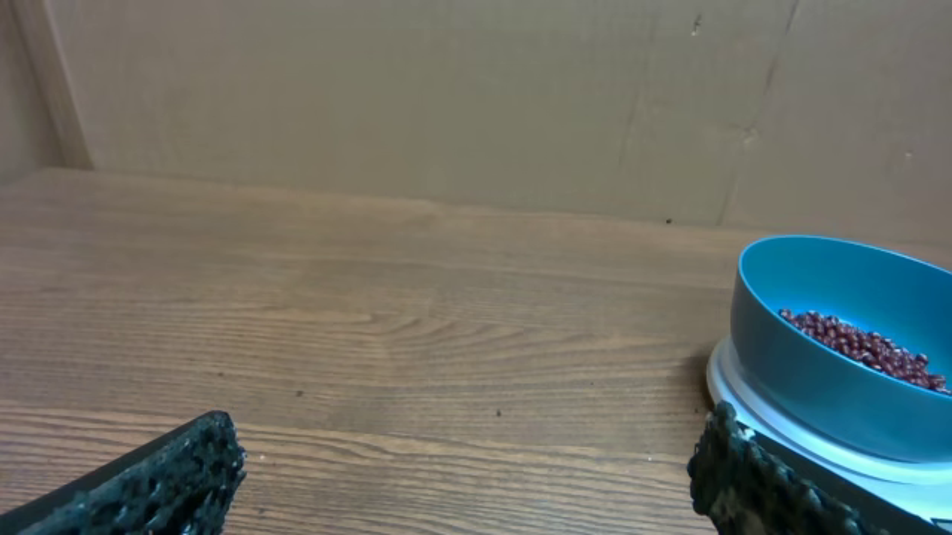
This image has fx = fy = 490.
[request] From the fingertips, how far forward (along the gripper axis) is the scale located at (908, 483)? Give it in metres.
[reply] Approx. 0.112 metres.
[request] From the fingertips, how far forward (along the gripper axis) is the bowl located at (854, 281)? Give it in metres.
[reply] Approx. 0.242 metres.
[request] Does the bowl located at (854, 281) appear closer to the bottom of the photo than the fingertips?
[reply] No.
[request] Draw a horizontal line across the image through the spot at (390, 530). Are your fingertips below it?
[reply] No.
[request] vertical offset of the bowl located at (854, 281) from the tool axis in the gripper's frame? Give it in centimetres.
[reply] The up/down move of the end effector in its own frame that lines it up with the bowl located at (854, 281) is 9.1 centimetres down.
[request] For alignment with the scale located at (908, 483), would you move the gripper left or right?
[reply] Right!
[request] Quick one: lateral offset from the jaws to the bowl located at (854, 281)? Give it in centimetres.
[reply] For the bowl located at (854, 281): 27.7 centimetres right.
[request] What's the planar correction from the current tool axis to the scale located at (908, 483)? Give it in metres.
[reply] Move the gripper 0.234 metres right and 0.147 metres down.
